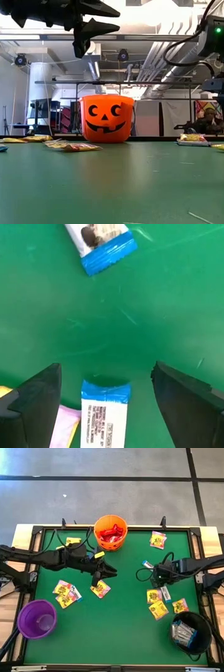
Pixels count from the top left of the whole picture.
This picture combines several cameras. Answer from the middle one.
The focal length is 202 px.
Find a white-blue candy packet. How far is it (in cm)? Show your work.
Position in the image: (104, 413)
Opposite edges: (82, 413), (127, 413)
Size in the image = 127 - 82 = 45 px
Physical size ≈ 3.0 cm
Depth = focal length × physical size / size in the image = 202 × 3.0 / 45 = 13.5 cm
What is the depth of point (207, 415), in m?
0.063
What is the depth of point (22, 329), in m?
0.136
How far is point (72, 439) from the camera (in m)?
0.141
